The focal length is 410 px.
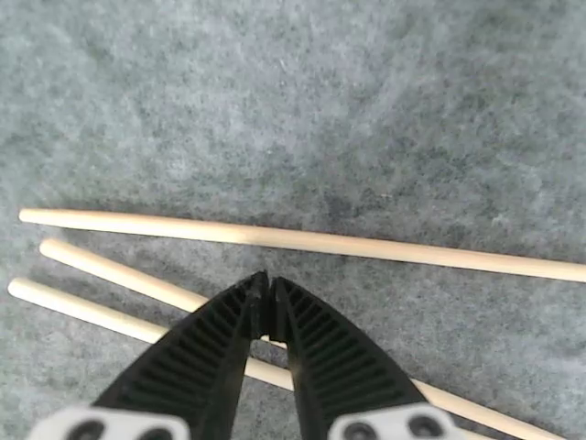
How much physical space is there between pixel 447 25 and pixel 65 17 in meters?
0.104

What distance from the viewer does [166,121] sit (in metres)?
0.118

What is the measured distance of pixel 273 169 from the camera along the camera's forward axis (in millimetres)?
121

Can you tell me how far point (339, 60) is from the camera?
0.382 ft

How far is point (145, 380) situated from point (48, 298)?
0.063 metres

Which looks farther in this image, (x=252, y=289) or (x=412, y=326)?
(x=412, y=326)

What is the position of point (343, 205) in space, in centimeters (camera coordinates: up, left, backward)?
(0.4, -1.3, -12.4)

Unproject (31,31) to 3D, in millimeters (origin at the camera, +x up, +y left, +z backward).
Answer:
(51, 73, -111)

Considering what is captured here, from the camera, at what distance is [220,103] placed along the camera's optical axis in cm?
11.7

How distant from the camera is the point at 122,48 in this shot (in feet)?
0.371

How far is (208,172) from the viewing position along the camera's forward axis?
121 mm

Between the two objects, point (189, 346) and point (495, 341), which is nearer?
point (189, 346)

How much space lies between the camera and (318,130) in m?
0.120

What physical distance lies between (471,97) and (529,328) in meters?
0.078

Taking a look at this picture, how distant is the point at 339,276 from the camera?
0.422 ft

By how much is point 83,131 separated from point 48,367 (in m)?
0.075

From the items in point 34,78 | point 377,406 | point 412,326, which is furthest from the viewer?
point 412,326

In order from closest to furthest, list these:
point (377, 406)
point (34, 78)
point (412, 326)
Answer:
point (377, 406), point (34, 78), point (412, 326)

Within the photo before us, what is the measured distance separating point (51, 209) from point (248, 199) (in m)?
0.057

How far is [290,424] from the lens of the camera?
0.459 feet

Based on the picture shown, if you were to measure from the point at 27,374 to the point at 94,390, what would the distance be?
22 mm

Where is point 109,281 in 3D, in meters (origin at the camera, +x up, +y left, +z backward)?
(-0.019, 0.059, -0.126)
